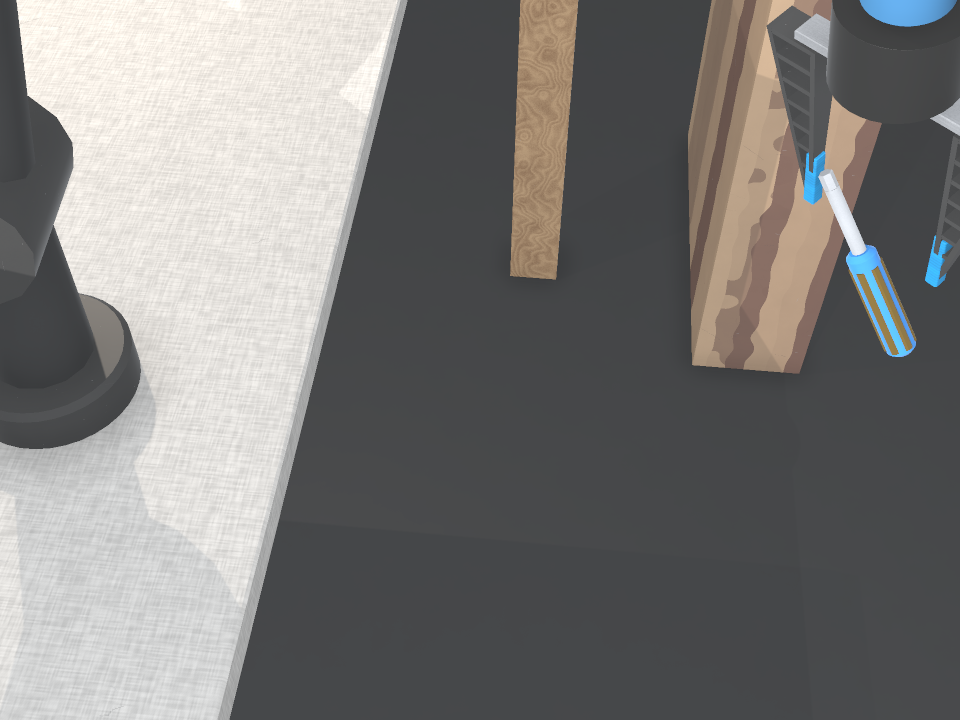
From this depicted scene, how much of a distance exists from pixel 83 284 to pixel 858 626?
3.841ft

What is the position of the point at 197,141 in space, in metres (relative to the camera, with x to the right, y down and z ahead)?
(-0.222, -0.172, 0.937)

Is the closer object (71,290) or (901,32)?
(901,32)

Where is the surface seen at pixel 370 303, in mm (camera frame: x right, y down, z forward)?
(-182, -94, 1977)

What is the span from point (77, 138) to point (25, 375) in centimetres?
28.8

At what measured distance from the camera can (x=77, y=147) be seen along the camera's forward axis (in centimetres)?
93.1

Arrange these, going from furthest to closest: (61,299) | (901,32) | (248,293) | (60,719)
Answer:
(248,293), (61,299), (60,719), (901,32)

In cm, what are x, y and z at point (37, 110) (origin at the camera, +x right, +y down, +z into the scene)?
(-24.4, -13.7, 65.6)

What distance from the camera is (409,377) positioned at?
187.5cm

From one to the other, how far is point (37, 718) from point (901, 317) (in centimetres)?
53.4

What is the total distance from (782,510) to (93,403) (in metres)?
1.211

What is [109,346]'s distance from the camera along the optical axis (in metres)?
0.752

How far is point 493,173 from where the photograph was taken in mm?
2190

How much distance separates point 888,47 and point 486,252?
1.554 metres

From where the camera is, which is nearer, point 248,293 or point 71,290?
point 71,290

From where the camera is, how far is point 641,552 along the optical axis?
1.672m

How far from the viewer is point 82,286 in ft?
2.737

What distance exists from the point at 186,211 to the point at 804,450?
1.172m

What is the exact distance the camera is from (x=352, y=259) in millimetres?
2043

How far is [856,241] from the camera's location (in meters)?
0.681

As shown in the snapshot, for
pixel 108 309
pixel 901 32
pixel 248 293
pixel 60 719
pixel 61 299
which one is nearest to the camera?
pixel 901 32

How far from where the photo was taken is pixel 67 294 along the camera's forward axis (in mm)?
705

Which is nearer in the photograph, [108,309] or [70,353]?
[70,353]
